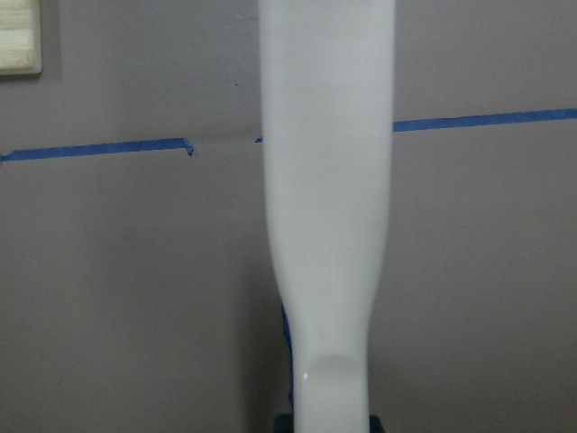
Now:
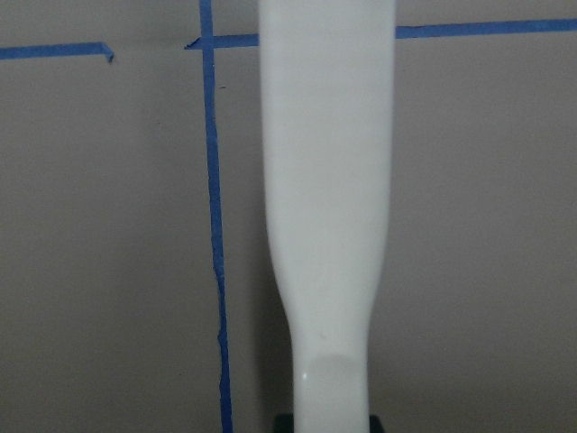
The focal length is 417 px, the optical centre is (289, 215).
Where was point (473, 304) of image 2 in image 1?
[514, 355]
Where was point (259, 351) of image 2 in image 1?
hidden
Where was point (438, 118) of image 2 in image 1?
[475, 194]
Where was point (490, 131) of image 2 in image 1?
[520, 203]
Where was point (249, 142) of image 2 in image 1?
hidden
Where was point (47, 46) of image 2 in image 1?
[135, 142]
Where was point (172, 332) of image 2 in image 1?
[246, 391]
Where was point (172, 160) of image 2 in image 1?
[245, 236]
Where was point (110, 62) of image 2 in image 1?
[190, 155]
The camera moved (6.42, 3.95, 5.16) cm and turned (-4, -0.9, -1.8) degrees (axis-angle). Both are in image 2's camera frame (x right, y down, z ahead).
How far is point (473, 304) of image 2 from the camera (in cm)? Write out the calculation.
In image 1: (514, 355)
Lens distortion: small
Corrected for the turn = (514, 355) rotated by (4, 0.9, 1.8) degrees = (514, 331)
Disparity in x = 514 - 473 = 41 px
Pixels from centre = 514 - 289 = 225 px
Depth = (focal length * move right - pixels from centre * move ahead) / disparity = (417 * 6.42 - 225 * 5.16) / 41 = (2677.14 - 1161) / 41 = 1516.14 / 41 = 37.0 cm
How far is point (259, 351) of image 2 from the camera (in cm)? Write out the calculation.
In image 1: hidden, so can't triangulate
Estimated depth: about 37.8 cm
